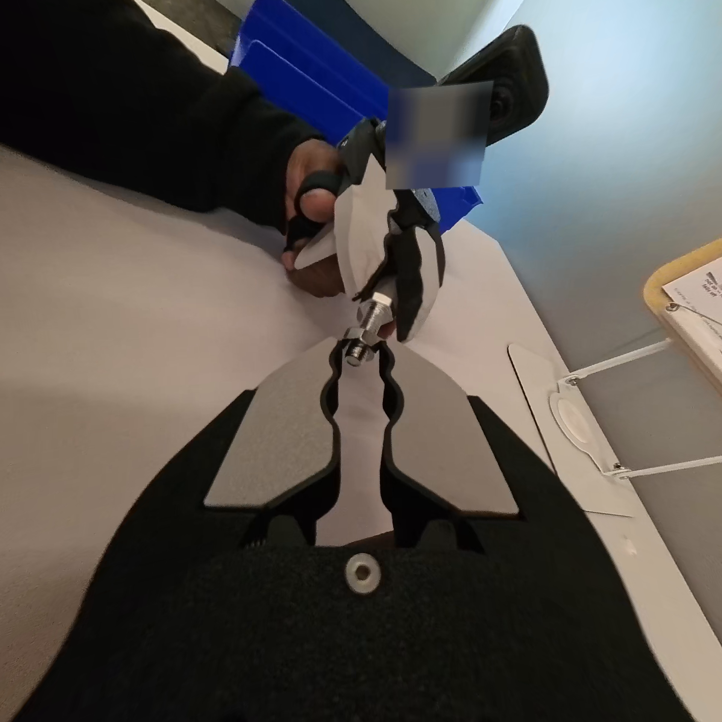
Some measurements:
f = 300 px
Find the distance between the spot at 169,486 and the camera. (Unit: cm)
Maybe 6.5 cm.
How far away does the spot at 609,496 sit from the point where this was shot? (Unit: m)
The spot at 609,496 sits about 0.359 m away.
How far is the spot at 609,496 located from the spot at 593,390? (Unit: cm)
I get 19.3 cm.
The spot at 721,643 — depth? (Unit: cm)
Roughly 33.3 cm from the viewpoint.
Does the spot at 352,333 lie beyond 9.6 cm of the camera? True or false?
True
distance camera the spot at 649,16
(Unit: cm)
55.8 cm from the camera.
